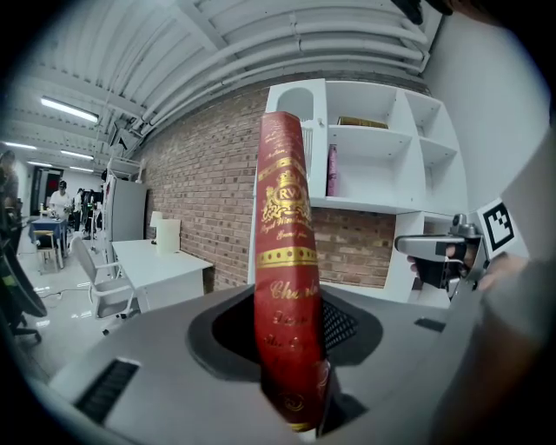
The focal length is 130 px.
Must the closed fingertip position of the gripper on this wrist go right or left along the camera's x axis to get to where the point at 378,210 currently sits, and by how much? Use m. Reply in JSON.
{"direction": "right", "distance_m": 0.484}

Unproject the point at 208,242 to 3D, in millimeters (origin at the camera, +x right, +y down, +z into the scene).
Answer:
(-624, 183, 1037)

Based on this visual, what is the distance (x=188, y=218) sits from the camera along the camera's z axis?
113.0 cm

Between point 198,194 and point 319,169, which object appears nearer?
point 319,169

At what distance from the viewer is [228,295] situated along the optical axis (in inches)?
3.02

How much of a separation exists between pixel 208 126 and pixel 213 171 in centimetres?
58.8

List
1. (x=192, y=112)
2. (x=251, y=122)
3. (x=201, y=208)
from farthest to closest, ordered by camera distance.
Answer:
1. (x=192, y=112)
2. (x=201, y=208)
3. (x=251, y=122)

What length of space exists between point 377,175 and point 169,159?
2.167 m

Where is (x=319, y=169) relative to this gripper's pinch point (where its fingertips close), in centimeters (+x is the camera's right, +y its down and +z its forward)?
(13.6, -24.7, 35.1)

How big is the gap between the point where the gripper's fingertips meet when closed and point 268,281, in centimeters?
4.5

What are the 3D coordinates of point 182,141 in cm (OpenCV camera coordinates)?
(-121.3, -99.2, 123.9)

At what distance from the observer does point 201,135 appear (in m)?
1.112

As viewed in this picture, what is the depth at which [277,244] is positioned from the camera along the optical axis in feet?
0.249

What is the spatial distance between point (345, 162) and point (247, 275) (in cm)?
98.4

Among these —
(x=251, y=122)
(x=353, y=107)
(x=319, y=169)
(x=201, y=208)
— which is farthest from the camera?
(x=201, y=208)

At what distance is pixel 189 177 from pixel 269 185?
145.3 cm

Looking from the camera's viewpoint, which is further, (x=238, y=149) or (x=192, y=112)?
(x=192, y=112)

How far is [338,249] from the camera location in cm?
73.2

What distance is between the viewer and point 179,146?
1.249 metres

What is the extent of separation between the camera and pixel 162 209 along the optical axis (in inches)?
51.92

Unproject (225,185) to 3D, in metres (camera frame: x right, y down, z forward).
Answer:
(-0.442, -0.290, 0.985)

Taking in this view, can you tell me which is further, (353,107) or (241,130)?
(241,130)

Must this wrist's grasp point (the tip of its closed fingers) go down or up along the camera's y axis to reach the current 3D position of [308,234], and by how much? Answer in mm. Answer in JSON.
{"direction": "up", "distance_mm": 45}

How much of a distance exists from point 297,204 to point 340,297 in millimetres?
69

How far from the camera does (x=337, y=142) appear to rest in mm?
562

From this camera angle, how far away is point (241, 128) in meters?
0.952

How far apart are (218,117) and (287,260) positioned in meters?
1.585
